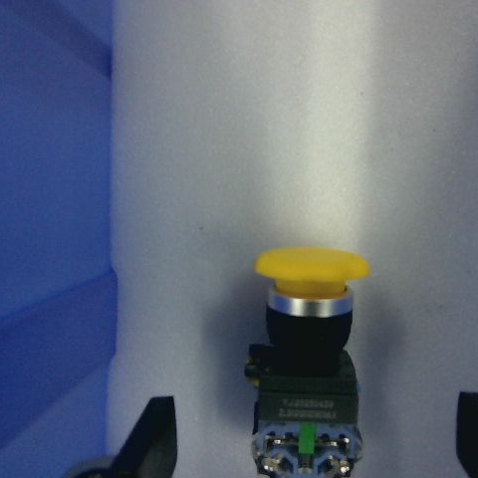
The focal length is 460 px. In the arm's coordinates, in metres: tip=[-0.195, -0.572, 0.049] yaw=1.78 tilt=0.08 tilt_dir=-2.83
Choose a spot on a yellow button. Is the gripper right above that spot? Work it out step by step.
Yellow button: pixel (308, 273)
Spot straight below the gripper: (314, 408)
Gap right in the image ≈ -0.002 m
Gap up in the image ≈ 0.047 m
Image right, in the arm's axes = (cos(yaw), sin(yaw)) = (cos(1.78), sin(1.78)) = (-0.208, 0.978)
Image up, in the arm's axes = (-sin(yaw), cos(yaw)) = (-0.978, -0.208)
Move = gap right × image right + gap up × image up = -0.002 × (-0.208, 0.978) + 0.047 × (-0.978, -0.208) = (-0.046, -0.012) m
Target = tip + move = (-0.195, -0.572) + (-0.046, -0.012) = (-0.241, -0.584) m
Distance to move = √((-0.046)² + (-0.012)²) = 0.048 m
Lined up (within 0.02 m)? 0.048 ≥ 0.02, so no
